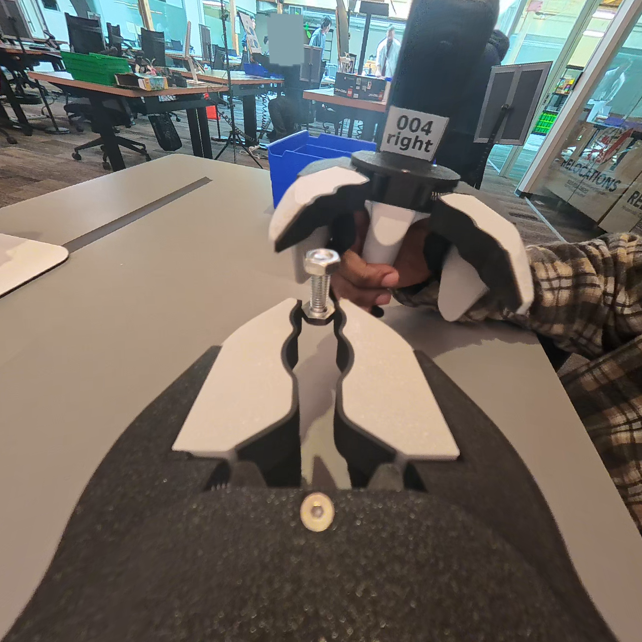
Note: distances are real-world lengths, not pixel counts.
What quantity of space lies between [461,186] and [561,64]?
5596 mm

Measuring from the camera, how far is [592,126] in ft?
9.184

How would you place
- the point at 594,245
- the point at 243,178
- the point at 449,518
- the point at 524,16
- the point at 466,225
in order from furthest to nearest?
the point at 524,16, the point at 243,178, the point at 594,245, the point at 466,225, the point at 449,518

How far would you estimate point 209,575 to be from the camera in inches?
1.64

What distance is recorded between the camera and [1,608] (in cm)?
12.9

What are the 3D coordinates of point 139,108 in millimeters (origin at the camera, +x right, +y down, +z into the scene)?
(-1214, -1429, 1860)

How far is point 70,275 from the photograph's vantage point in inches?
12.33

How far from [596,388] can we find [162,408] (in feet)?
1.301

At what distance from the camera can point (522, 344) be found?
12.39 inches

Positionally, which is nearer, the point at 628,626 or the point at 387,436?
the point at 387,436

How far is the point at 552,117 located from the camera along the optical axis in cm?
399.0

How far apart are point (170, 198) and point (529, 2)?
707.4cm

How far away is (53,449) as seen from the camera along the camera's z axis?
181 mm

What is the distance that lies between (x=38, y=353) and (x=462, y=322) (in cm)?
42.2

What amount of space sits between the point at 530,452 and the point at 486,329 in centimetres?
14.8

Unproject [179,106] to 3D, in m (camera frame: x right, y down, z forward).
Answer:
(-1.064, -1.618, 2.094)

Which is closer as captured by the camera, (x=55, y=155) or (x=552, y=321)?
(x=552, y=321)

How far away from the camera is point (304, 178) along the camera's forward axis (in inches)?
5.62

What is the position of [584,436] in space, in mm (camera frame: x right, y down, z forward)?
(225, 98, 234)

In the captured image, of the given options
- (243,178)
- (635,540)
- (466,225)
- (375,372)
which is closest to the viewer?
(375,372)

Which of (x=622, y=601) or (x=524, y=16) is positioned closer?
(x=622, y=601)

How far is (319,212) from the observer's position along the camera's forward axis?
13.0cm

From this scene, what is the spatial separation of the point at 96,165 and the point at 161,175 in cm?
301.4
